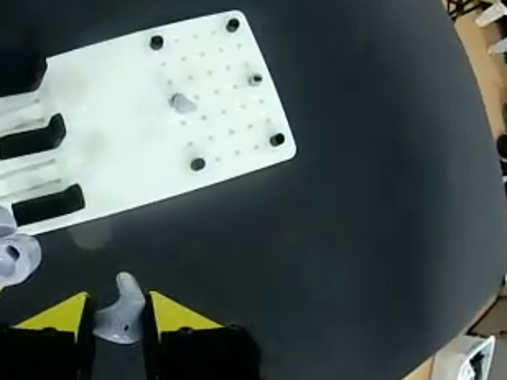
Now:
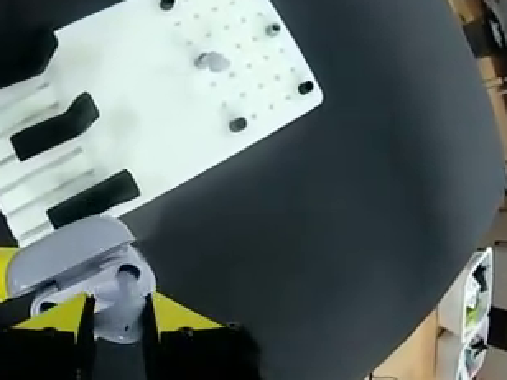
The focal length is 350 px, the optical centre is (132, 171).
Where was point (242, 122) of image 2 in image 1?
[201, 163]
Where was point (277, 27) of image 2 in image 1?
[259, 78]
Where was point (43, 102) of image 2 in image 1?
[33, 115]
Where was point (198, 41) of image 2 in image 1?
[178, 82]
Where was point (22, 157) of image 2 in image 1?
[2, 156]
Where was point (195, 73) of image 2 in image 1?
[167, 111]
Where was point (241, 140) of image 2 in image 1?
[199, 179]
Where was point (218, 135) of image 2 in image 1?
[177, 171]
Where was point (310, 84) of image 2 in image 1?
[281, 137]
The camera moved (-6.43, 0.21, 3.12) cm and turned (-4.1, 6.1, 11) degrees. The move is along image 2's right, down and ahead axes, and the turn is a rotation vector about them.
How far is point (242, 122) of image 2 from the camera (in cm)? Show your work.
Same point in image 1: (201, 163)
Lens distortion: too large to triangulate
Depth by eye ≈ 26.5 cm
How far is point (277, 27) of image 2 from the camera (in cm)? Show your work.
Same point in image 1: (259, 78)
Lens distortion: too large to triangulate
Depth by eye ≈ 27.3 cm
